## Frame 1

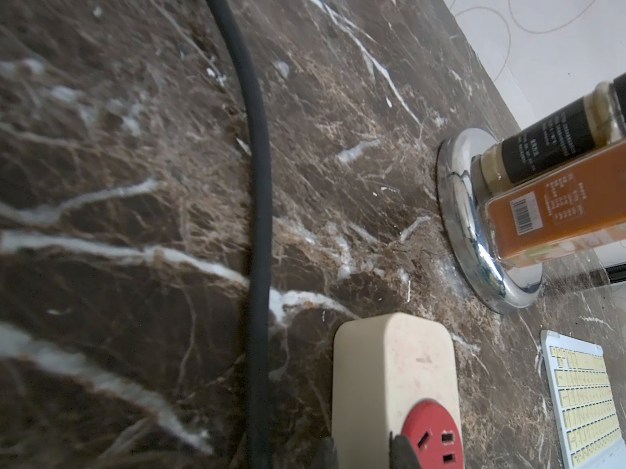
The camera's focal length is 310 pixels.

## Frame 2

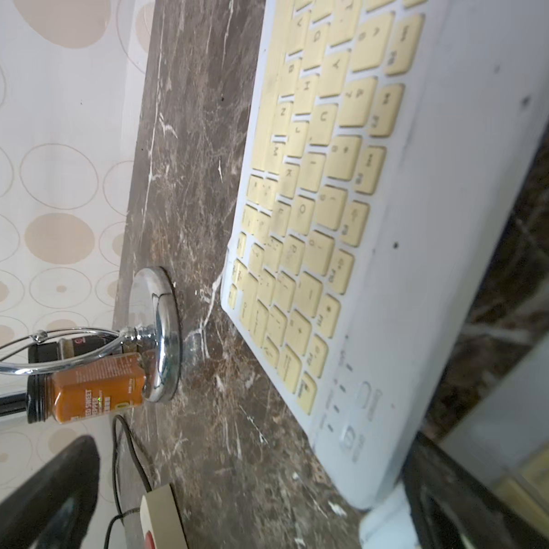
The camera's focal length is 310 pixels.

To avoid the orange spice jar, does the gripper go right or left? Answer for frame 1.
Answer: left
